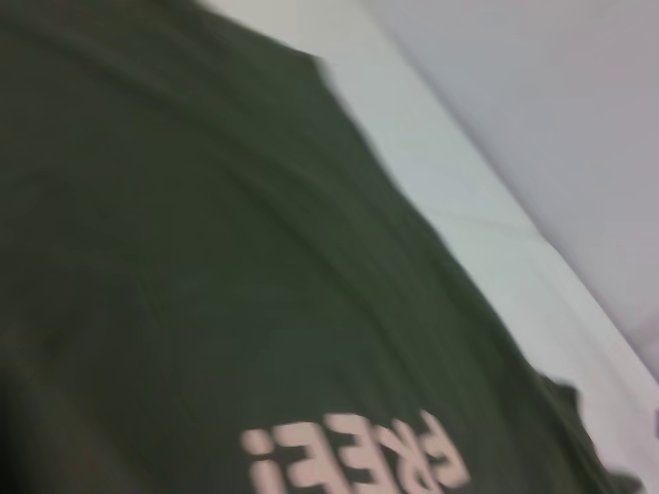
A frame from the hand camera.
Q: How far off is the surface at (420, 82) from the surface at (368, 356), in inches? Number only.
A: 28.5
Q: Estimate how far from the lens the surface at (320, 280) is. (Unit: inches) Number only.
A: 17.3
Q: distance camera the surface at (368, 356)
(Unit: inches) Number only.
A: 16.5
Q: Can you see whether the surface at (354, 325) or the surface at (359, 42) is farther from the camera?
A: surface at (359, 42)
Q: In this picture, how far from the camera is the surface at (420, 82), in inches? Number only.
A: 40.8
Q: Give me the range from the camera to the surface at (446, 101). (Unit: inches) Number only.
A: 41.8
